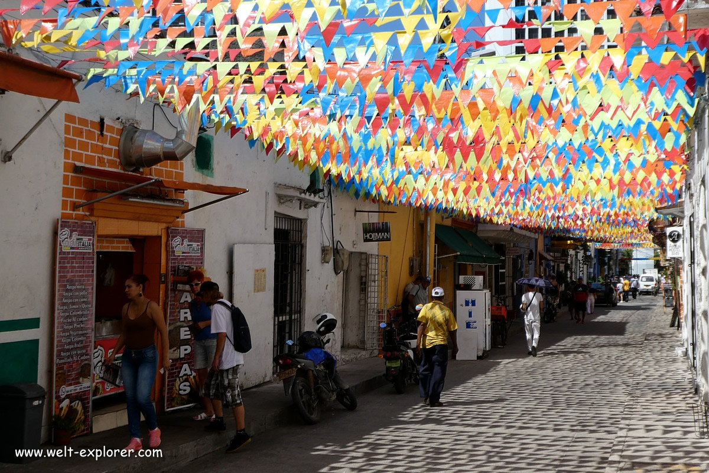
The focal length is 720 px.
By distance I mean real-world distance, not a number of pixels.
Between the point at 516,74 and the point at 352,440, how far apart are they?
4.24 metres

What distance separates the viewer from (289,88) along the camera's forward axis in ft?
21.6

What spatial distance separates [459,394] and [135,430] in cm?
568

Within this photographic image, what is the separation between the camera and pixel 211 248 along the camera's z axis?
379 inches

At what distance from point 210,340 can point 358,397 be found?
357cm

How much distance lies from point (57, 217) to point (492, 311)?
1303 centimetres

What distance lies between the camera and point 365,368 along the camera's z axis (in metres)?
13.3

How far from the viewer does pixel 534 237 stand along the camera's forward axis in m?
31.8

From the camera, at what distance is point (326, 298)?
44.5ft

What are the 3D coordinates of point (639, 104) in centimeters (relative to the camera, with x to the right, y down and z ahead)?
(271, -125, 686)

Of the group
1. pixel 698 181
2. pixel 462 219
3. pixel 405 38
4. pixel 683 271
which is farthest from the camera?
pixel 462 219

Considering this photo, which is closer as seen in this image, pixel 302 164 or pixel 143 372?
pixel 143 372

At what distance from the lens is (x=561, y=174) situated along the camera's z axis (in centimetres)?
1126

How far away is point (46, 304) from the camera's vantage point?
22.4 ft

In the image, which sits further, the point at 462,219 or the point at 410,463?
the point at 462,219

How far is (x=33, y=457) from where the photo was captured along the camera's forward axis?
20.2 feet

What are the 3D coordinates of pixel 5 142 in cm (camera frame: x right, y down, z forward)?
(-307, -83, 636)

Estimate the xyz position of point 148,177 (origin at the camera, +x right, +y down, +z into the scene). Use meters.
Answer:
(-2.14, -0.61, 7.50)

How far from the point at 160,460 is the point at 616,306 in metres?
38.6

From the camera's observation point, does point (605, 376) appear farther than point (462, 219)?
No

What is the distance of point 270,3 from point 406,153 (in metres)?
5.98

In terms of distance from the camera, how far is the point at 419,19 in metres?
4.58

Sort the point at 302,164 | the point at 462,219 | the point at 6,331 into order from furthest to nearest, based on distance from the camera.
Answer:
the point at 462,219 → the point at 302,164 → the point at 6,331
